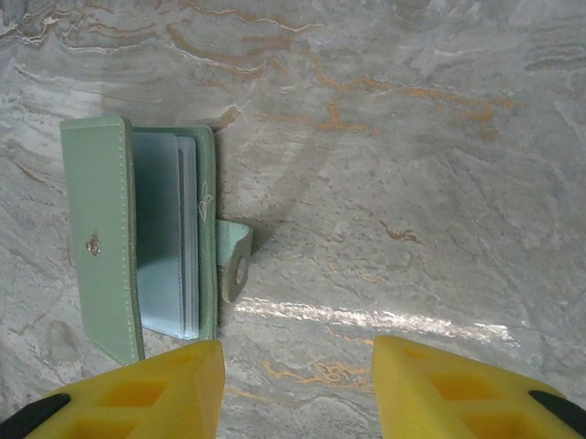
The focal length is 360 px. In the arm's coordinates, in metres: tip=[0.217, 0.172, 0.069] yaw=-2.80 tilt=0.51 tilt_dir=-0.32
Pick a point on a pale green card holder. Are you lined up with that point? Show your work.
Pale green card holder: at (98, 157)
Where the gripper would land: (354, 288)
Offset right in the image ≈ -0.090 m
Offset up in the image ≈ 0.055 m
Image right, in the arm's axes = (cos(yaw), sin(yaw)) = (cos(-2.80), sin(-2.80)) = (-0.942, -0.335)
Image up, in the arm's axes = (-sin(yaw), cos(yaw)) = (0.335, -0.942)
Move = offset right × image right + offset up × image up = -0.090 × (-0.942, -0.335) + 0.055 × (0.335, -0.942) = (0.103, -0.022) m
Target = tip + move = (0.217, 0.172) + (0.103, -0.022) = (0.320, 0.150) m
Length of the move = √(0.103² + (-0.022)²) = 0.105 m
Lined up (within 0.02 m)? 0.105 ≥ 0.02, so no
